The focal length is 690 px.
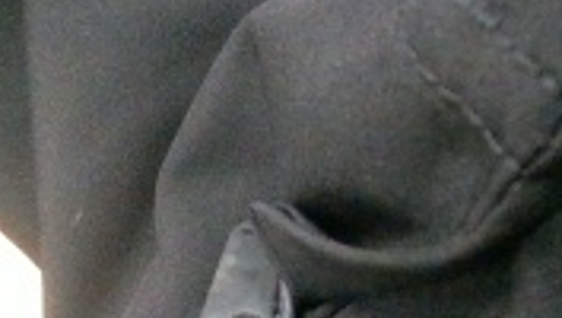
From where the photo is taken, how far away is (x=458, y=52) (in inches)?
2.88

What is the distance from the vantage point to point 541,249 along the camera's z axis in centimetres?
7.1

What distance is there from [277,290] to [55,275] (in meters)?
0.09

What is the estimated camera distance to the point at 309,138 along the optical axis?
0.294 ft

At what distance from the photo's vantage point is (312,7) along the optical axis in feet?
0.31

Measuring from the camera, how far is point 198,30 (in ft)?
0.49

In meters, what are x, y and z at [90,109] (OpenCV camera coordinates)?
(-0.040, -0.010, 0.153)

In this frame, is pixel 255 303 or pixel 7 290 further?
pixel 7 290

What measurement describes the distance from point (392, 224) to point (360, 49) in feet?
0.07

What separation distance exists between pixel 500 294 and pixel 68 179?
0.11 meters

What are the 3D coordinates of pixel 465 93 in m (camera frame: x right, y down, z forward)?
(0.020, -0.007, 0.073)

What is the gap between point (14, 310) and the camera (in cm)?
26.8

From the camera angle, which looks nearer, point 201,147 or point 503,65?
point 503,65

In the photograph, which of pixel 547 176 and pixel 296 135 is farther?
pixel 296 135

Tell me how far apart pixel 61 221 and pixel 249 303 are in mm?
83

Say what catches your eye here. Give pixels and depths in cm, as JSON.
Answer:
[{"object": "folded hem", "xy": [550, 71], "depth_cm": 6.6}]

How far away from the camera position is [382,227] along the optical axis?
8.4 centimetres

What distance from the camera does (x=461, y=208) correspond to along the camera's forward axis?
0.245ft
